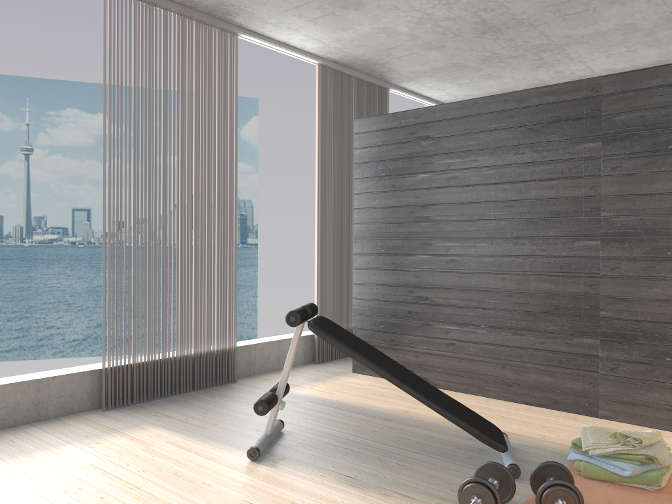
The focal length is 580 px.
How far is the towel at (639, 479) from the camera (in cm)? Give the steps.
Endpoints: (574, 468), (671, 472)
Actual size ≈ 46.6 cm
Apparent size = √((671 - 574)² + (472 - 468)²) = 97 px
Depth = focal length × actual size / apparent size = 580 × 46.6 / 97 = 278.6 cm
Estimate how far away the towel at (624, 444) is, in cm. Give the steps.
Endpoints: (580, 436), (667, 449)
Actual size ≈ 41.9 cm
Apparent size = √((667 - 580)² + (449 - 436)²) = 88 px
Depth = focal length × actual size / apparent size = 580 × 41.9 / 88 = 276.2 cm
